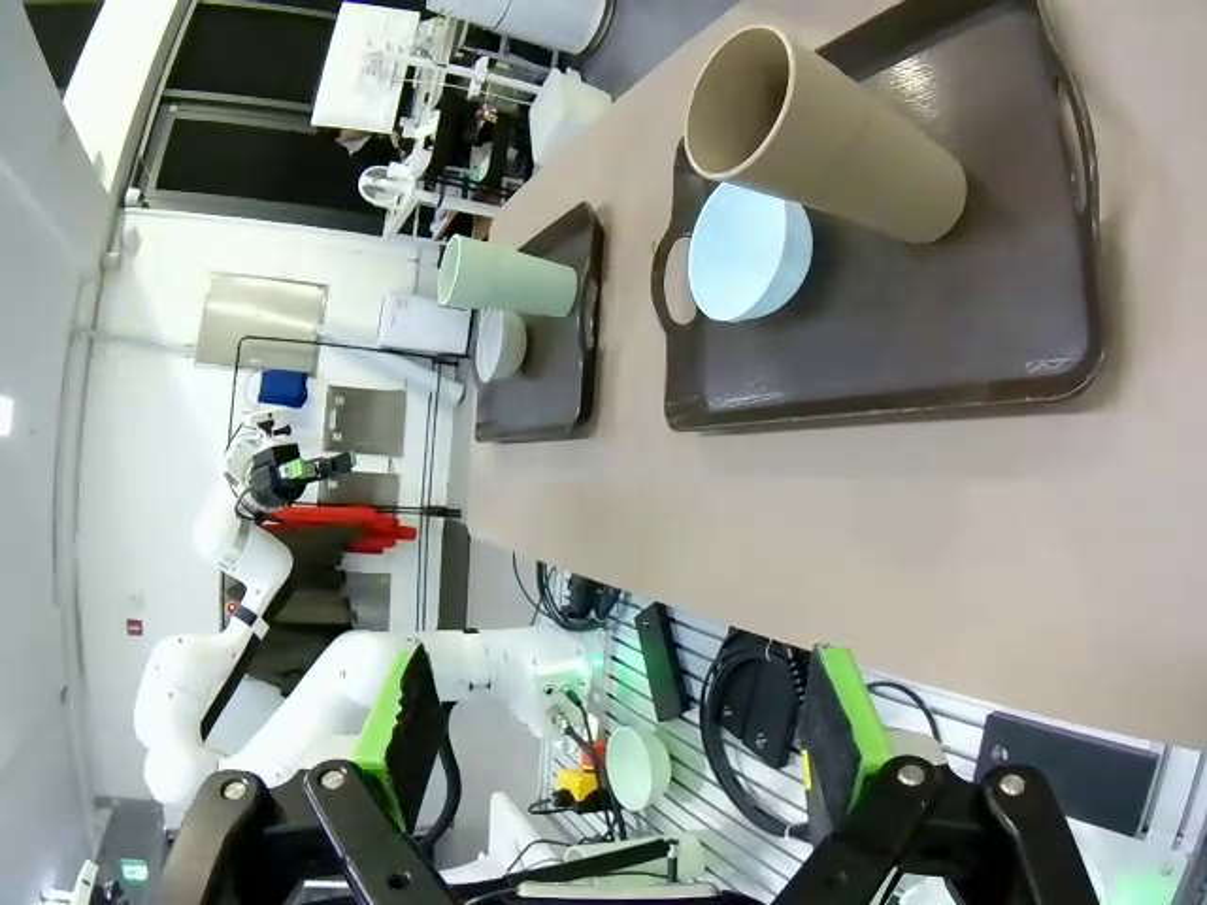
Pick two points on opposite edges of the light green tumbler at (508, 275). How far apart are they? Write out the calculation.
Real size ≈ 7.1 cm
Edges: (503, 308), (513, 250)
Apparent size = √((513 − 503)² + (308 − 250)²) = 59 px
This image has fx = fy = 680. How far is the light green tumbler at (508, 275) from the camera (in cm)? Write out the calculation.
Distance from the camera = focal length × real size / apparent size = 680 × 7.1 / 59 = 81.8 cm
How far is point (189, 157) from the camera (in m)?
3.575
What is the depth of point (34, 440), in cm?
275.7
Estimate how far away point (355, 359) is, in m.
4.202
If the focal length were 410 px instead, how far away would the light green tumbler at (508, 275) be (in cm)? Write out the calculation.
Distance from the camera = focal length × real size / apparent size = 410 × 7.1 / 59 = 49.3 cm
